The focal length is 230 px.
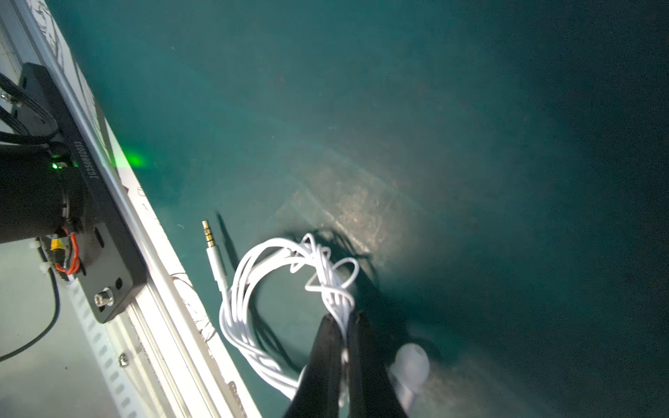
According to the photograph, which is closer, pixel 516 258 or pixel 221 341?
pixel 516 258

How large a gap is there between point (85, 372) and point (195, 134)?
0.24 meters

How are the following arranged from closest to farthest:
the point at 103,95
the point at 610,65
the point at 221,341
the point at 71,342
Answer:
the point at 610,65 → the point at 221,341 → the point at 103,95 → the point at 71,342

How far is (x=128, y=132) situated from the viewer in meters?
0.16

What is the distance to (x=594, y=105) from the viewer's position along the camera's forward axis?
0.07m

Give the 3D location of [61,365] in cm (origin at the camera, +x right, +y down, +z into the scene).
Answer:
(-26.6, 15.2, 22.9)

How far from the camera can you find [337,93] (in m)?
0.10

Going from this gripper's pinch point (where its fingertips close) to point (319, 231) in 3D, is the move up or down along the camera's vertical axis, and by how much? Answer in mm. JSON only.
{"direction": "up", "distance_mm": 37}

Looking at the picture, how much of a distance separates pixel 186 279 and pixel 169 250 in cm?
2.1

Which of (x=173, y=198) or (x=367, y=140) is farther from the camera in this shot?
(x=173, y=198)

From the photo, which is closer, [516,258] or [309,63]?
[516,258]

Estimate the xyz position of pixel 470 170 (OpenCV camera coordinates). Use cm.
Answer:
(4.8, -0.9, 8.3)

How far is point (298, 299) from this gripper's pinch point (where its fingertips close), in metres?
0.03

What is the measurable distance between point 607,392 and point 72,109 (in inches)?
12.86

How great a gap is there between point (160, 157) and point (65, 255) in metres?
0.11

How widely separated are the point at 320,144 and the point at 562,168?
84mm

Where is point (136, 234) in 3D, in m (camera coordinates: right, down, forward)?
(-0.136, 0.023, 0.162)

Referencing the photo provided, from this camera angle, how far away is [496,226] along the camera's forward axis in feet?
0.27

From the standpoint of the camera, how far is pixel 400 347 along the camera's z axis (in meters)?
0.10

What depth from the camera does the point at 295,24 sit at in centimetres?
10.3

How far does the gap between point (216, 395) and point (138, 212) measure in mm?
124

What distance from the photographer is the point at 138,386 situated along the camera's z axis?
0.18m

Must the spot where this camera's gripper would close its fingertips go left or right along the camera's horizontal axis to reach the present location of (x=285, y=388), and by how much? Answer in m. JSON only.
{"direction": "left", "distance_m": 0.024}

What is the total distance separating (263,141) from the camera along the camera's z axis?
0.12m

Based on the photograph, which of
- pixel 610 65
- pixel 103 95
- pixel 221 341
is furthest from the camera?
pixel 103 95

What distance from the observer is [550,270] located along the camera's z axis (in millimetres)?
77

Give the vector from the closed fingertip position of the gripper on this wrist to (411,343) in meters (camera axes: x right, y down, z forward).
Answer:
(0.031, 0.004, 0.000)
